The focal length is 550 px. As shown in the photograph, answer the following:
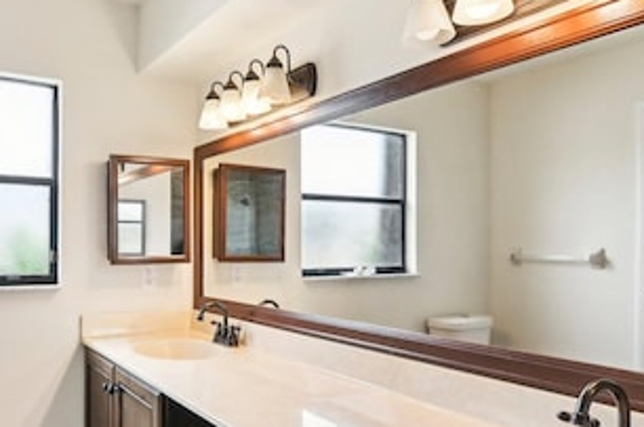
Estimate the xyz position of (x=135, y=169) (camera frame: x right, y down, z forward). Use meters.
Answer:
(-0.91, -0.21, 2.57)

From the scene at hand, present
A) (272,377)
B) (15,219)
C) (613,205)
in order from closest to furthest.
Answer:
1. (613,205)
2. (272,377)
3. (15,219)

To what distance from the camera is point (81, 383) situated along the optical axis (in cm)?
238

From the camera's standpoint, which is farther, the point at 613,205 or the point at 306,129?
the point at 306,129

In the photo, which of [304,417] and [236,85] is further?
[236,85]

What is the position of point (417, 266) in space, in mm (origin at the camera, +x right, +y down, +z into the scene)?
(277, 171, 1797)

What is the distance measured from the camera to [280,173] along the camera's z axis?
231cm

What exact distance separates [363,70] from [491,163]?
1.74ft

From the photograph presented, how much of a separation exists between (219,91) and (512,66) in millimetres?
1326

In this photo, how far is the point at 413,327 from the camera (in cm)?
174

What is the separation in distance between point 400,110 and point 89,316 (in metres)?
1.65

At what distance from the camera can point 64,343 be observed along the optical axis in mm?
2330

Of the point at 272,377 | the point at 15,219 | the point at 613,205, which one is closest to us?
the point at 613,205

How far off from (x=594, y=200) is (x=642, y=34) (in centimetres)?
36

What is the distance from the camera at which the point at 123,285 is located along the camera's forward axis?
8.31 ft

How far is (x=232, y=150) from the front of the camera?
8.35 ft

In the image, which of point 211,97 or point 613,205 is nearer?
point 613,205

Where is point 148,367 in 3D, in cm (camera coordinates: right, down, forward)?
(-64, 56, 190)

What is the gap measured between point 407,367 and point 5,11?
2206 millimetres

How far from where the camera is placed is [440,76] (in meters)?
1.69

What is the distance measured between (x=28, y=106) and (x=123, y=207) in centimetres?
63

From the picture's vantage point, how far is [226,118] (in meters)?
2.40

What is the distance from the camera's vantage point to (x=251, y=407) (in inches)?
60.5
